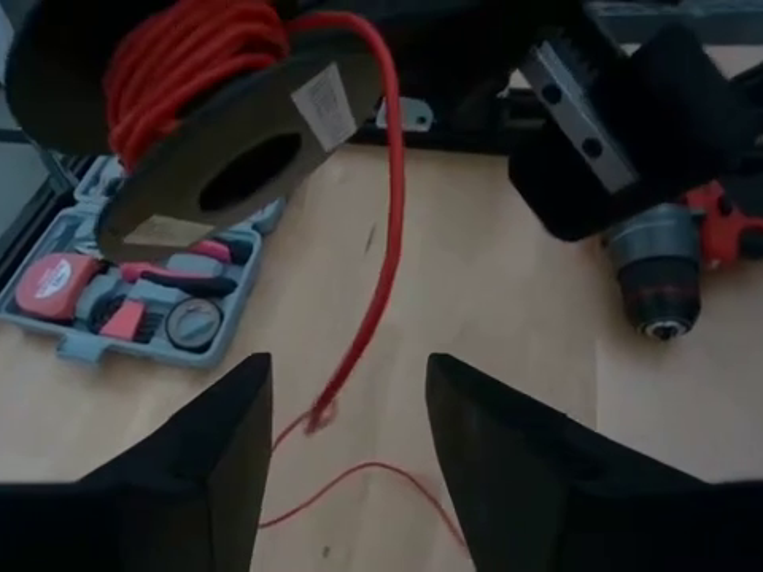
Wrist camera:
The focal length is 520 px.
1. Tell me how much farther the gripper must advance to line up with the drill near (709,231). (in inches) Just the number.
9.2
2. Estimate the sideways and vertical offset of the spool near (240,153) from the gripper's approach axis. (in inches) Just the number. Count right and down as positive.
(-0.9, -1.8)
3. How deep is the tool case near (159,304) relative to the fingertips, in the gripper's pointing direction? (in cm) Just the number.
27.7
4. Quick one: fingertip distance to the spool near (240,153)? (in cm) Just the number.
5.2
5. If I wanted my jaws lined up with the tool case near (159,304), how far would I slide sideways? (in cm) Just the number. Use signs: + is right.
-12.5
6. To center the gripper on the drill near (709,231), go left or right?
right
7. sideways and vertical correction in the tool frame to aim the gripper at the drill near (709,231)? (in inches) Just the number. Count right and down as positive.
(10.1, 0.9)
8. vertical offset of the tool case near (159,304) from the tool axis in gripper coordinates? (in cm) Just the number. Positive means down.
9.2
